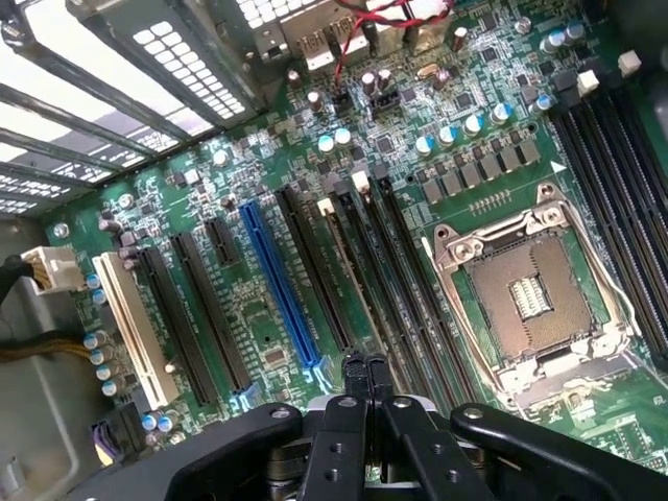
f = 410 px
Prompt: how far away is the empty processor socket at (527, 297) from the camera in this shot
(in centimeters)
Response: 20.7 centimeters

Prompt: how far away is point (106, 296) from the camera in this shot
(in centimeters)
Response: 21.2 centimeters

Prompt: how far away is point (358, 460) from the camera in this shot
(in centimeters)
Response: 8.1 centimeters

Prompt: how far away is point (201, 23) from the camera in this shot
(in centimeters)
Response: 13.6 centimeters

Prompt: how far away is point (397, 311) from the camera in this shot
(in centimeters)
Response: 21.1 centimeters

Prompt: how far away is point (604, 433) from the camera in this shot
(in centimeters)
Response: 20.5 centimeters

